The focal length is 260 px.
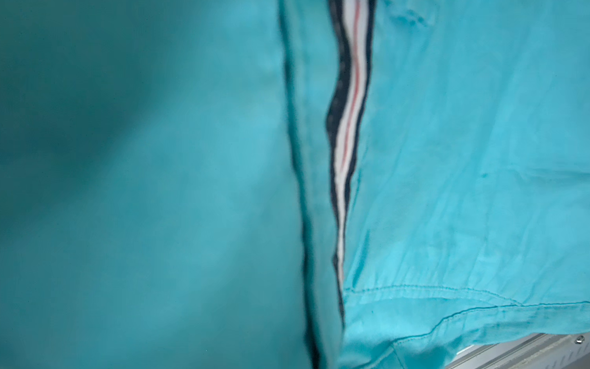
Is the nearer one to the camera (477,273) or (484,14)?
(484,14)

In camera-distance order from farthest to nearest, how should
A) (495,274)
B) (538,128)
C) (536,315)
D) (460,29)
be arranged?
(536,315) > (495,274) > (538,128) > (460,29)

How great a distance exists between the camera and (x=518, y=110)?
0.363ft

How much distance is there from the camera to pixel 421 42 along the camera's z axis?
8.5 cm

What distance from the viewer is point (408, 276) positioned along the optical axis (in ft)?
0.404

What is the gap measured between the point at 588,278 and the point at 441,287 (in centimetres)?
10.2

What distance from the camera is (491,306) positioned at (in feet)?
0.480

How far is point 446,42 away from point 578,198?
11.5cm

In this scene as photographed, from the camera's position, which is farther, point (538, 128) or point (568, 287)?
point (568, 287)

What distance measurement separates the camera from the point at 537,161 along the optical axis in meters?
0.121

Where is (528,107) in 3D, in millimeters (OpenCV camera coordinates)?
(98, -30, 111)

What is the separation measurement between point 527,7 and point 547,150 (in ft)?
0.195

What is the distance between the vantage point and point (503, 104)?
0.353ft

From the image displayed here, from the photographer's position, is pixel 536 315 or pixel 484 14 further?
pixel 536 315

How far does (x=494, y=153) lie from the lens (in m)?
0.113

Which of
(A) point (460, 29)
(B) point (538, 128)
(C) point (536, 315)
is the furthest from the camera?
(C) point (536, 315)

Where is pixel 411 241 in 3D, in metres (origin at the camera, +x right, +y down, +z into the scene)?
(0.053, 0.025, 0.118)

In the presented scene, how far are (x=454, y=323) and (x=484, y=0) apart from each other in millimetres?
140

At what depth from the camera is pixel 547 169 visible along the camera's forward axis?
0.124 meters

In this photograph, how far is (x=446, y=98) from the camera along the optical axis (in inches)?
3.84

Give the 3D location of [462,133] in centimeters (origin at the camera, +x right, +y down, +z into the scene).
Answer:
(6.6, -1.8, 10.5)

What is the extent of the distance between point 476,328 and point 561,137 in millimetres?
106
